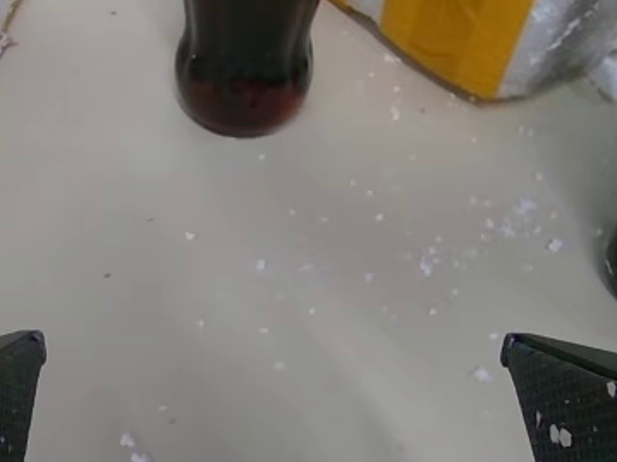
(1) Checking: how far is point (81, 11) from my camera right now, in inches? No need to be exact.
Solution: About 13 inches.
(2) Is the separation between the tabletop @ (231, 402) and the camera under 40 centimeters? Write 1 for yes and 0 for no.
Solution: 1
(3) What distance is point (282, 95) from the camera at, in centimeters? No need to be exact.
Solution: About 28 centimeters.
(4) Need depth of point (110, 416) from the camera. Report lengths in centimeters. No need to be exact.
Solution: About 20 centimeters.
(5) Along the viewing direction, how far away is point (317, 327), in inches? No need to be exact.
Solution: About 9 inches.
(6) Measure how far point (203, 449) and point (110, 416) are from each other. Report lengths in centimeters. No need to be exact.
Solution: About 3 centimeters.
